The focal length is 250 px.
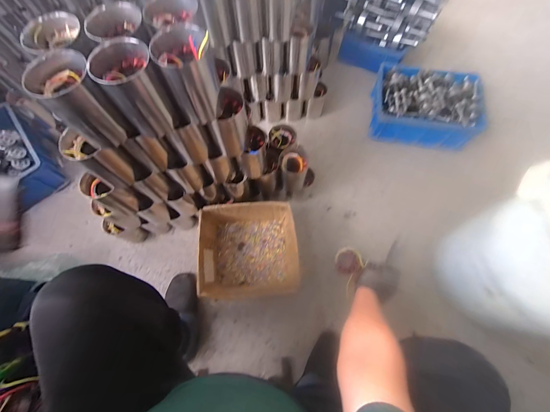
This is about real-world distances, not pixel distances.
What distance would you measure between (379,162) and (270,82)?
527 mm

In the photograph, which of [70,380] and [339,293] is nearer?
[70,380]

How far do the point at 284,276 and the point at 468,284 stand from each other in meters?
0.521

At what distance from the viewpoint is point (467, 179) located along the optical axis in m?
0.963

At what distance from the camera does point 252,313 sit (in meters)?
0.826

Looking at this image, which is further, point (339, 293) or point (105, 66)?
point (339, 293)

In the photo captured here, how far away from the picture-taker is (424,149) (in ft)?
3.337

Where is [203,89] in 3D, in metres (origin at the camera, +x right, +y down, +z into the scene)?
(-0.125, -0.204, 0.441)

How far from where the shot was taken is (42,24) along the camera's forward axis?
410mm

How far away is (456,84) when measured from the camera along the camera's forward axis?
3.249ft

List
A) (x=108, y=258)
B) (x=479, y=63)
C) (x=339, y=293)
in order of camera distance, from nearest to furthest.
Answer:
(x=339, y=293) → (x=108, y=258) → (x=479, y=63)

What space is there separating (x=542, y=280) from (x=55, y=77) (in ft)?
3.018

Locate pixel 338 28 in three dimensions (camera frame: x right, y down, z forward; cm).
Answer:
(29.0, -81.2, 114.8)

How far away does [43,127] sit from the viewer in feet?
3.189

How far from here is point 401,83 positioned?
952mm

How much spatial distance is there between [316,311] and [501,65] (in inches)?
54.82

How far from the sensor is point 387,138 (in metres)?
1.019

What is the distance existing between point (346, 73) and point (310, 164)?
1.689ft

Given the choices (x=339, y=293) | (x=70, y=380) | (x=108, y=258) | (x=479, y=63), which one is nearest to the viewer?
(x=70, y=380)

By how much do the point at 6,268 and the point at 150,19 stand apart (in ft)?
3.403

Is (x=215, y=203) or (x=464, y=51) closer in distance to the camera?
(x=215, y=203)

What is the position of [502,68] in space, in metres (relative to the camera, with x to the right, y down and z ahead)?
(1.045, -0.633, 1.154)

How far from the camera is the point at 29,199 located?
891mm
